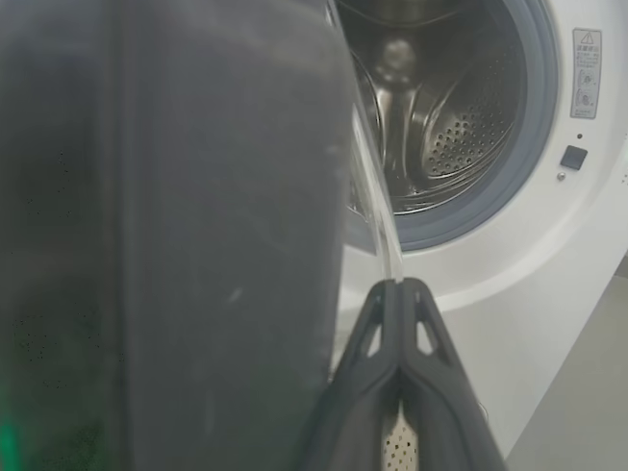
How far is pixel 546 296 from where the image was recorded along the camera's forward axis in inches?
19.08

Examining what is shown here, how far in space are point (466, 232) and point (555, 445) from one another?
0.433 meters

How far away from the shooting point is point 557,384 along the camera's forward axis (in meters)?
0.795

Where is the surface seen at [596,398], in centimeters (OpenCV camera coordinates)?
(49.7, 29.4, 77.5)

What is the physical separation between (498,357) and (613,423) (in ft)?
1.273

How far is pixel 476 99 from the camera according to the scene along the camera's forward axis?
432 millimetres

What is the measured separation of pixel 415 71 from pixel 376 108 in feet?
0.177

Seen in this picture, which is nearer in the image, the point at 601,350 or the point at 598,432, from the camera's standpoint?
the point at 598,432

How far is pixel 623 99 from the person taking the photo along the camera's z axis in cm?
38.0

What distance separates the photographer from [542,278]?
47.4 centimetres

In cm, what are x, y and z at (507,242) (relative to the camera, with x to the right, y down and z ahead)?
(20.4, 1.0, 47.7)

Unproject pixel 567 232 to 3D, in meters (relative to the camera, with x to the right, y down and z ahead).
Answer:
(0.258, -0.001, 0.447)

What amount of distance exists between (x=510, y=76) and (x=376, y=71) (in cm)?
12.9

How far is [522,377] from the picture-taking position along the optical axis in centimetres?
54.5

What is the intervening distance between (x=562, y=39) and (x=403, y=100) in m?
0.157

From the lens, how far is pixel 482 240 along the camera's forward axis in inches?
19.03

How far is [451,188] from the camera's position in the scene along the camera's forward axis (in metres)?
0.477

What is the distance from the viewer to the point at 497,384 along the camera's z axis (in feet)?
1.821

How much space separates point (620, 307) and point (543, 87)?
0.898 metres
